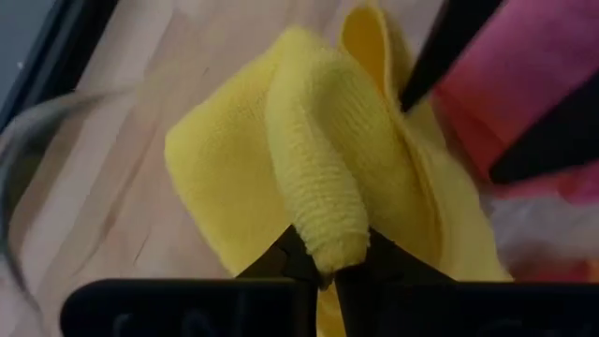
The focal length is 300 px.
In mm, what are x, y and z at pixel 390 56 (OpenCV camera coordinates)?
(32, -41, 109)

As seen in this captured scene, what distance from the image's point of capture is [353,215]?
7.7 cm

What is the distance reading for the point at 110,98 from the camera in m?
0.191

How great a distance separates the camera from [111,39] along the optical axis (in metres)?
0.192

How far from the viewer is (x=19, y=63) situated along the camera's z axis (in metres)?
0.181

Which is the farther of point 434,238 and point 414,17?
point 414,17

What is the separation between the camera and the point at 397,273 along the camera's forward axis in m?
0.061

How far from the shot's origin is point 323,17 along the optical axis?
17.5cm

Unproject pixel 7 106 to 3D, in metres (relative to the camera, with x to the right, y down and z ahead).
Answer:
(-0.176, -0.039, 0.180)

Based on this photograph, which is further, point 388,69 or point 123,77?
point 123,77

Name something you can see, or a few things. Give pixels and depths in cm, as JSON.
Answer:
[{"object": "soft yellow microfiber towel", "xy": [309, 178], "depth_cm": 7.9}]

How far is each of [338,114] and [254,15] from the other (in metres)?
0.119

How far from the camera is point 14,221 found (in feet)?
0.642

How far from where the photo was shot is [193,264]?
0.181 meters

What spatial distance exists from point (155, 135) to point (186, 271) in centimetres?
8.5

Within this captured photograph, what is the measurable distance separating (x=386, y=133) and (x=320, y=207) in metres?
0.045

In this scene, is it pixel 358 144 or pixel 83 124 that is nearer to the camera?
pixel 358 144

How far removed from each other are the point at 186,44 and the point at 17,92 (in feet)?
0.342
